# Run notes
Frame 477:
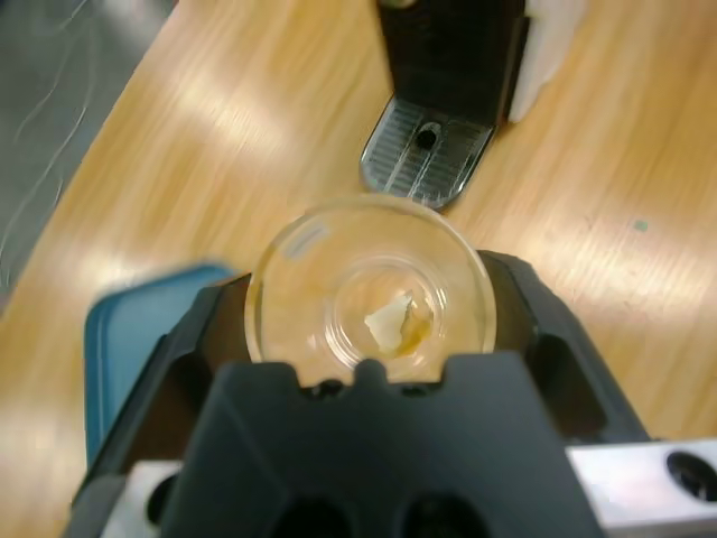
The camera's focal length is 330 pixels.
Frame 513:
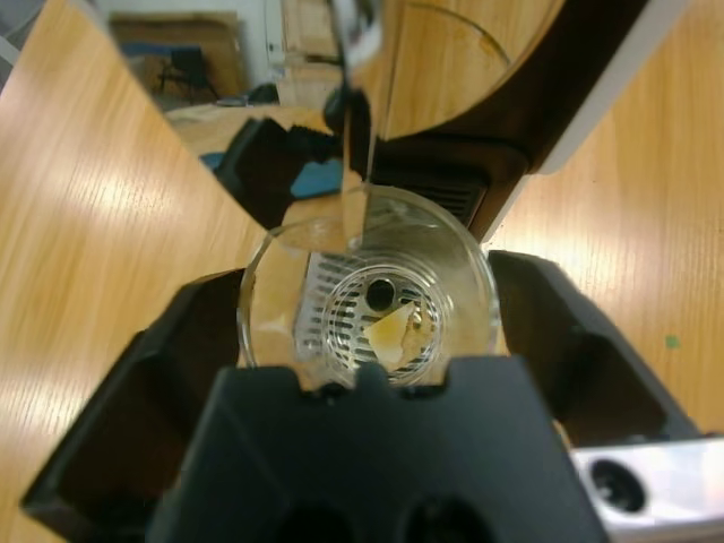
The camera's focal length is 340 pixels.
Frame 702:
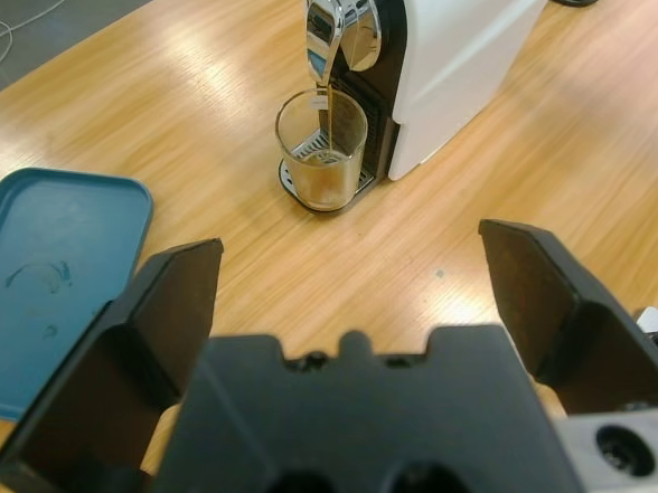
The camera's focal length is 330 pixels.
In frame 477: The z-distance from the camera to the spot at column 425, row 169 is twenty-four centimetres.
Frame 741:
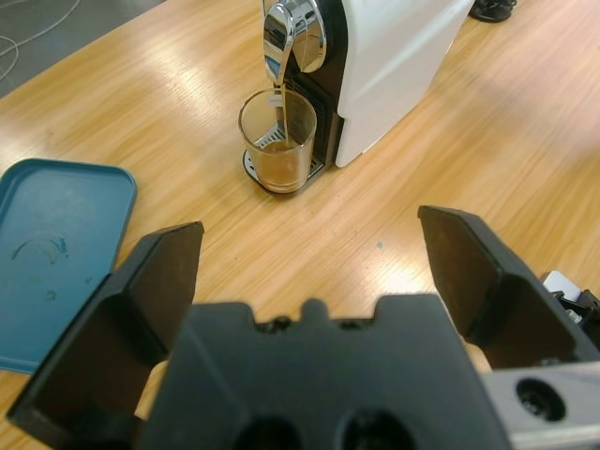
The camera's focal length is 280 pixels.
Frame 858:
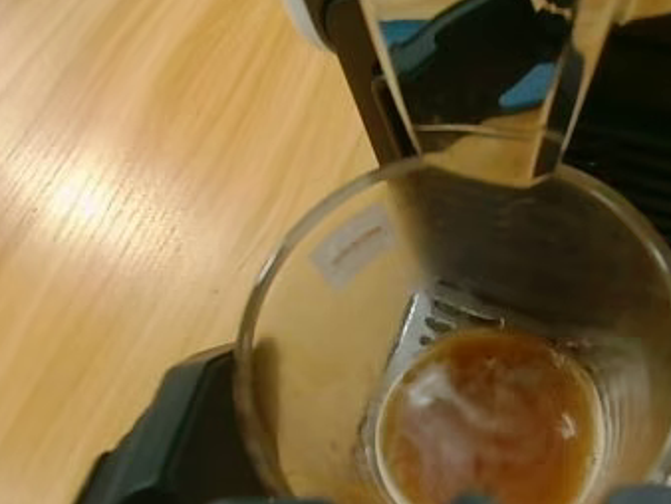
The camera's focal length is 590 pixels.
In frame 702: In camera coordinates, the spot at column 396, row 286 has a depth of thirty-three centimetres.
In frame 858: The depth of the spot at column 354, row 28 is ten centimetres.
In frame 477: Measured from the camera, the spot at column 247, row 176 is thirty-one centimetres away.
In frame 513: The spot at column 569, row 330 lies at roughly seven centimetres from the camera.
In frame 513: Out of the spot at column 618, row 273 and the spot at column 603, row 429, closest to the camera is the spot at column 603, row 429.
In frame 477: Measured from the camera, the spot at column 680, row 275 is twenty-one centimetres away.
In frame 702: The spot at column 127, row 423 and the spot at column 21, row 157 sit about forty-five centimetres from each other.
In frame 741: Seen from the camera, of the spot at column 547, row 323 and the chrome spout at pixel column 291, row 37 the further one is the chrome spout at pixel column 291, row 37.
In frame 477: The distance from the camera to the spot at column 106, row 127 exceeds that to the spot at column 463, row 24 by nineteen centimetres.
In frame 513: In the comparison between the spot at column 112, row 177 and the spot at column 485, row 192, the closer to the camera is the spot at column 485, row 192.
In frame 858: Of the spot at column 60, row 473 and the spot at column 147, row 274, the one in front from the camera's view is the spot at column 60, row 473.
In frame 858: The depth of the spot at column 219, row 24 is thirty-one centimetres.
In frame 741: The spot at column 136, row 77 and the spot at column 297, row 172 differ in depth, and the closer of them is the spot at column 297, row 172.
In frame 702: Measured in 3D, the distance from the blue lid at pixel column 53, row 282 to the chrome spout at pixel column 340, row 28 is thirty-five centimetres.
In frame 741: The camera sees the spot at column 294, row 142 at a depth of thirty-five centimetres.
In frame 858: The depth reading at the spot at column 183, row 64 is thirty-one centimetres.
